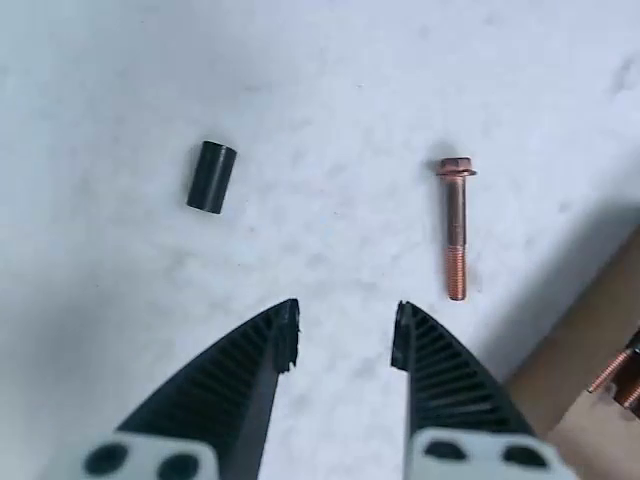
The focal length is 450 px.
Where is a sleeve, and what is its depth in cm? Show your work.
Position in the image: (211, 177)
Endpoints: (202, 209), (220, 144)
Size in the image = sqrt((220 - 202)^2 + (209 - 144)^2) = 67 px
Actual size ≈ 3.2 cm
Depth = focal length * actual size / size in the image = 450 * 3.2 / 67 = 21.5 cm
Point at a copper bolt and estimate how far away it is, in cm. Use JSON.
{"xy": [457, 228], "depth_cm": 22.2}
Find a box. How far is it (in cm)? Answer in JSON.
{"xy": [590, 410], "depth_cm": 23.8}
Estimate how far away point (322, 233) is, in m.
0.232
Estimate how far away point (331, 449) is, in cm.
24.3
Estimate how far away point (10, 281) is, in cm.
22.7
